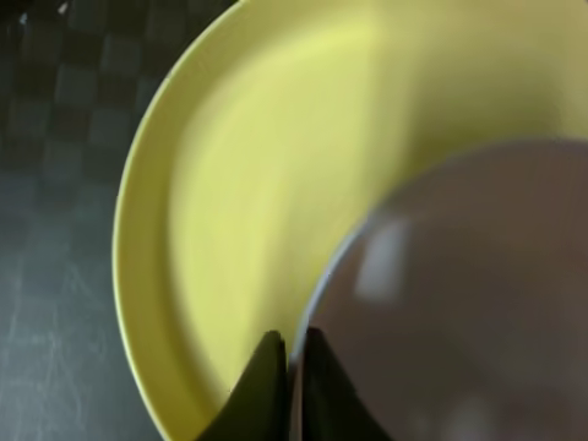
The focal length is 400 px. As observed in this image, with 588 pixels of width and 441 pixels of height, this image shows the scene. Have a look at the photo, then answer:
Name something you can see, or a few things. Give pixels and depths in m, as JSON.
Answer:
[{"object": "round yellow plate", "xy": [241, 161], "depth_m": 0.127}, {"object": "pinkish-white bowl", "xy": [510, 294], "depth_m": 0.113}]

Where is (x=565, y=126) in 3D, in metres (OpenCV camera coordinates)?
(0.090, -0.031, 0.133)

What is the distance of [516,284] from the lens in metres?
0.11

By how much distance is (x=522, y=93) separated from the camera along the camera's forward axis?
0.435 ft

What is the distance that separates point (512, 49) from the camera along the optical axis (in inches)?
5.12

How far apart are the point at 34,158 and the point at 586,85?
17.8 cm

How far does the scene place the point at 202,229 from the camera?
0.410 ft

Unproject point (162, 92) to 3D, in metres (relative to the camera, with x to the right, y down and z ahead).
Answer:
(-0.036, -0.035, 0.107)

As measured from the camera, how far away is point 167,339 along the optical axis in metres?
0.12

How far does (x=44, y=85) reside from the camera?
0.406ft

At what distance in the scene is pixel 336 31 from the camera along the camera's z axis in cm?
12.7

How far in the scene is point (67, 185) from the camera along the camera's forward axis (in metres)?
0.12

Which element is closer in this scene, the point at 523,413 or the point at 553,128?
the point at 523,413

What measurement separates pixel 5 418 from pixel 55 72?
0.11m

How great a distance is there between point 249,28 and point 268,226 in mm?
59

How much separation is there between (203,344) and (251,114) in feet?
0.24
